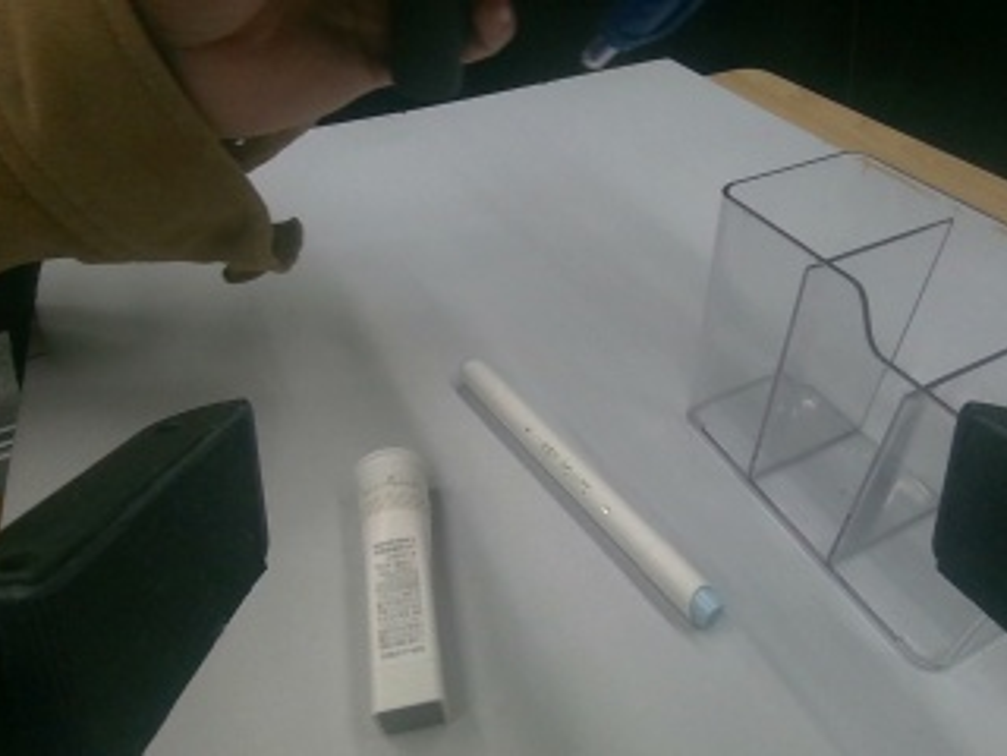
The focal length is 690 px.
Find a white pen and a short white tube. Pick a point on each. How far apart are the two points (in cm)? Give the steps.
White pen: pixel (580, 480), depth ~ 24.7 cm
Short white tube: pixel (398, 581), depth ~ 20.6 cm
Gap in the image plane ~ 6.3 cm
Depth gap = 24.7 - 20.6 = 4.1 cm
Total distance = sqrt(gap in the image plane**2 + depth gap**2) = sqrt(6.3**2 + 4.1**2) = 7.5 cm
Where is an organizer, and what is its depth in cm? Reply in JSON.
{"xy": [841, 392], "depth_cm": 19.7}
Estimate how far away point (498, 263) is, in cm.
37.6
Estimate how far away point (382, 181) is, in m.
0.453
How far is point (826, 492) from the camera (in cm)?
21.8
